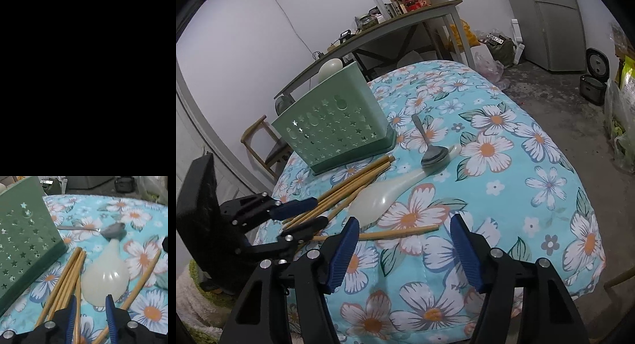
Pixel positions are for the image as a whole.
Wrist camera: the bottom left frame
What's the camera depth reading for the perforated green plastic holder at (x=1, y=255)?
Maybe 16.8 cm.

What is the depth value of the spoon at (x=114, y=230)?
Looks like 23.2 cm.

How far do you reckon the spoon at (x=114, y=230) is from the chopsticks at (x=64, y=283)?
The distance is about 12.4 cm.

Do you think point (x=89, y=233) or the chopsticks at (x=64, y=283) is closer to the camera?
Should be the chopsticks at (x=64, y=283).

Work out whether point (x=62, y=278) or point (x=80, y=342) is the more distant one.
Point (x=62, y=278) is more distant.

